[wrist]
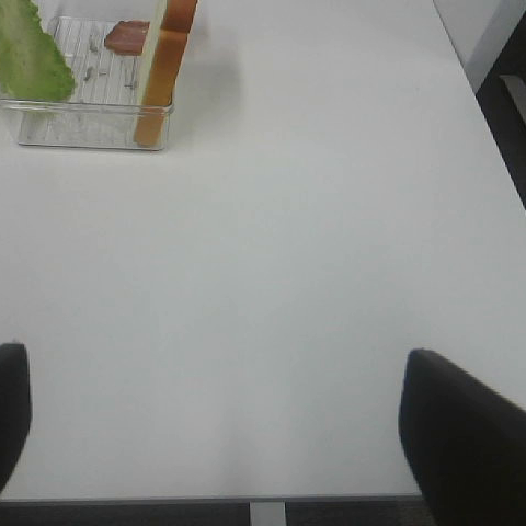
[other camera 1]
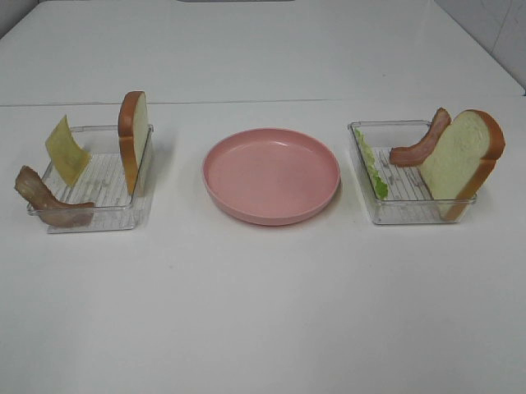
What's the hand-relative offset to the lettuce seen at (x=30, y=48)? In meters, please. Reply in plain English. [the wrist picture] I can touch the lettuce seen at (x=30, y=48) with my fingertips by moving 0.150 metres left, 0.060 metres up and 0.386 metres forward.
